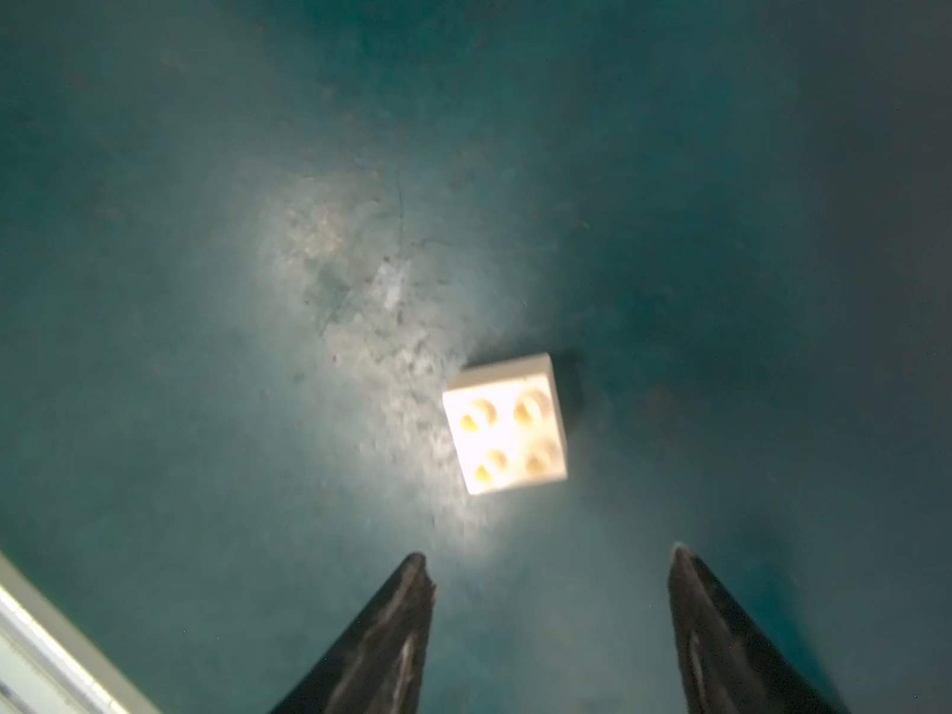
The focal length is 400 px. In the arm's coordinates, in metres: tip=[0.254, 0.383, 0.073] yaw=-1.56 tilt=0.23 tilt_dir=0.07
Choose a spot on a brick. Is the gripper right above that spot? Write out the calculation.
Brick: at (505, 424)
Where the gripper would land: (540, 462)
Offset right in the image: about -0.011 m
Offset up in the image: about 0.022 m
Image right, in the arm's axes = (cos(yaw), sin(yaw)) = (cos(-1.56), sin(-1.56)) = (0.011, -1.000)
Image up, in the arm's axes = (-sin(yaw), cos(yaw)) = (1.000, 0.011)
Move = offset right * image right + offset up * image up = -0.011 * (0.011, -1.000) + 0.022 * (1.000, 0.011) = (0.022, 0.011) m
Target = tip + move = (0.254, 0.383) + (0.022, 0.011) = (0.276, 0.394) m
Distance to move = sqrt(0.022^2 + 0.011^2) = 0.025 m
Lined up (within 0.02 m)? 0.025 >= 0.02, so no
